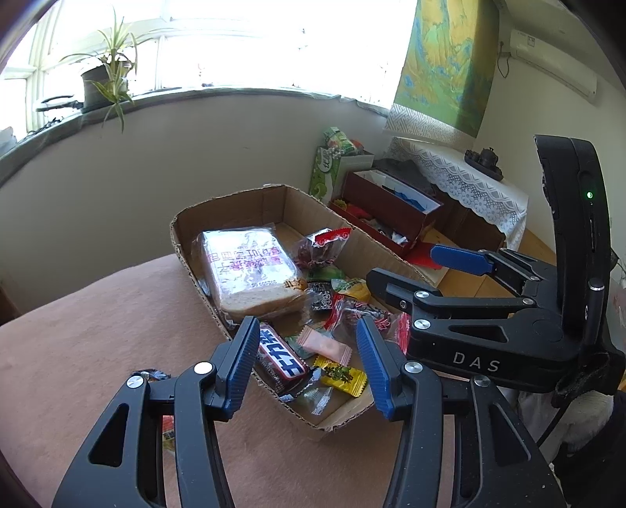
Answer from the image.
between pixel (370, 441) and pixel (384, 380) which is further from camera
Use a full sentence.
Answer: Between pixel (370, 441) and pixel (384, 380), the object deeper in the scene is pixel (370, 441).
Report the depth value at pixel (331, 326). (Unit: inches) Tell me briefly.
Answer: The scene depth at pixel (331, 326) is 8.1 inches.
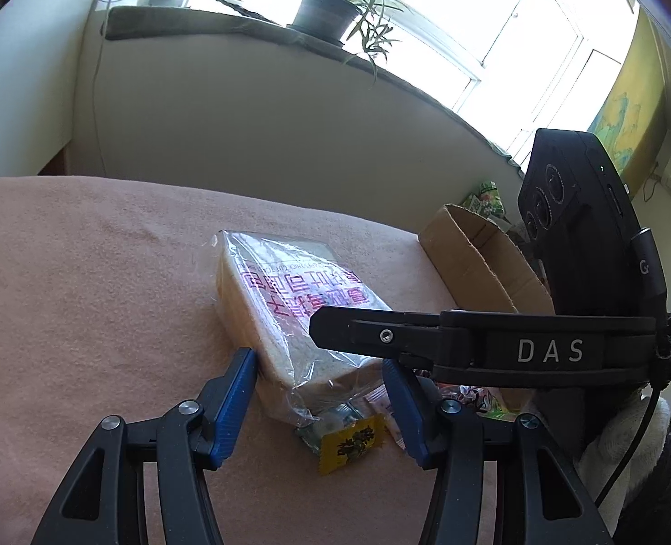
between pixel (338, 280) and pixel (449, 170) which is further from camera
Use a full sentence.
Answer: Between pixel (338, 280) and pixel (449, 170), the object deeper in the scene is pixel (449, 170).
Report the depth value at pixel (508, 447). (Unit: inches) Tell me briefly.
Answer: The scene depth at pixel (508, 447) is 2.3 inches.
